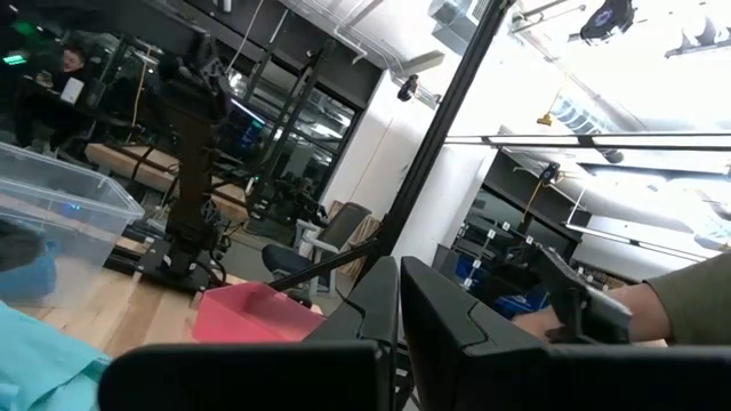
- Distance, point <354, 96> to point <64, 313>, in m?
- 4.212 meters.
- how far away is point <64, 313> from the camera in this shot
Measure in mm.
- 457 millimeters.
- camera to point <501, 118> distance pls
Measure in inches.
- 141.9 inches.
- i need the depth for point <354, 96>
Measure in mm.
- 4399 millimeters.
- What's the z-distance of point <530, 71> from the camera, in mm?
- 3213 millimeters.
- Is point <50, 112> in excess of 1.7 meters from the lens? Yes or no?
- Yes.
